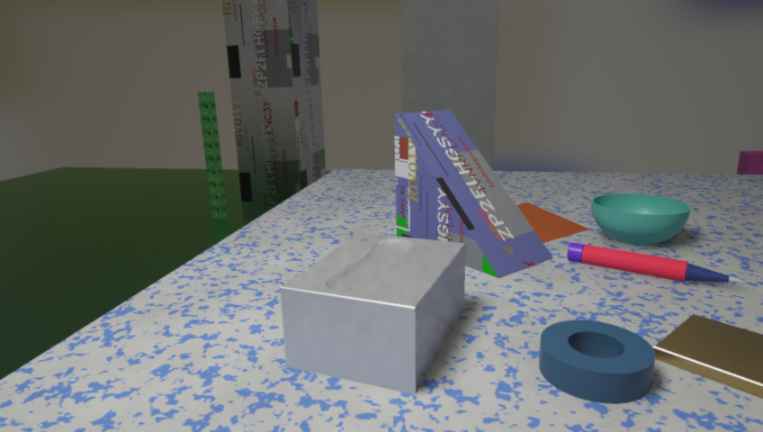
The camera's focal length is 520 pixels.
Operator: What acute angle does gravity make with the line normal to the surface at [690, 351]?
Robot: 0 degrees
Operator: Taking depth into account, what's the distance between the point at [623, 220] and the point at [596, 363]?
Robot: 270mm
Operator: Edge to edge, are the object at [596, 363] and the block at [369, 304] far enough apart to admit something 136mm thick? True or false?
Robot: False
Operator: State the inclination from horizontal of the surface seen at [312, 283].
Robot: 0 degrees
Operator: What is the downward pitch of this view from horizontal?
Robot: 15 degrees
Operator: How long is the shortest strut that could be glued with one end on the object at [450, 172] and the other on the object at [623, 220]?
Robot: 76mm
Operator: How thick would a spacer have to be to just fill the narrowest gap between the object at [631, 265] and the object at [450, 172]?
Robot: 14mm
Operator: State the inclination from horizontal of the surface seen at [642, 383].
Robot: 90 degrees
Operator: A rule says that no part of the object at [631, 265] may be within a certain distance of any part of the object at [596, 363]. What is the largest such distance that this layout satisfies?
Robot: 147mm
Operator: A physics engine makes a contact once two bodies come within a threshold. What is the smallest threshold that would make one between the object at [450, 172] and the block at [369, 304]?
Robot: 75mm
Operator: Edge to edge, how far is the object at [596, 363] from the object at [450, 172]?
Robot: 122mm
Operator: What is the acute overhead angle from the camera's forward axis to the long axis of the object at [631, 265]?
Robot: 54 degrees
